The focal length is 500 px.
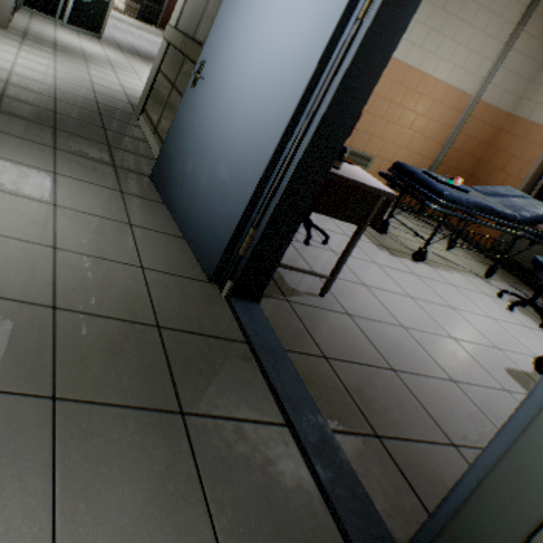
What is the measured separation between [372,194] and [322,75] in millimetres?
1019

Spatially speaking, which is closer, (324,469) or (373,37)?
(324,469)

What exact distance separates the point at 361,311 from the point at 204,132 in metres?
1.66

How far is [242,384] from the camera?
7.71 ft

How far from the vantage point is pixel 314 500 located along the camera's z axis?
2.02 m

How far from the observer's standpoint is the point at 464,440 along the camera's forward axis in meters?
2.93

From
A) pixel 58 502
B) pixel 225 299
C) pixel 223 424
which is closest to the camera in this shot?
pixel 58 502

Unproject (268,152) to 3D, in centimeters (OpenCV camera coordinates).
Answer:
(-2, -65, 264)

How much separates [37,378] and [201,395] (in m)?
0.68

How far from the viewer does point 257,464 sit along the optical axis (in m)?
2.00

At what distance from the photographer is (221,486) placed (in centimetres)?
183

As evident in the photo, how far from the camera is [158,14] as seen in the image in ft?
71.4

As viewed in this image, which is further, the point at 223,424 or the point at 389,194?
the point at 389,194

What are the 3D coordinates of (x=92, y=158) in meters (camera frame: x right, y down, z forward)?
(-1.46, -0.91, 3.76)

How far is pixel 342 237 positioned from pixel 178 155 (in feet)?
7.02

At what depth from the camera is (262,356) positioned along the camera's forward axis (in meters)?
2.57

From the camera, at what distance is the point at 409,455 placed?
2.56 metres

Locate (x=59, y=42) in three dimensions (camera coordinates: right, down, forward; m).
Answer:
(-3.64, -3.94, 7.57)

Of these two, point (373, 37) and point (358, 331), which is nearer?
point (373, 37)

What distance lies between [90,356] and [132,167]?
2.41 meters

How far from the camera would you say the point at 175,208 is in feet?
11.3

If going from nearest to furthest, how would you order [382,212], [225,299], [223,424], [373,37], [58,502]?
[58,502], [223,424], [373,37], [225,299], [382,212]

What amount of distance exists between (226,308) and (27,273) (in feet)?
3.62
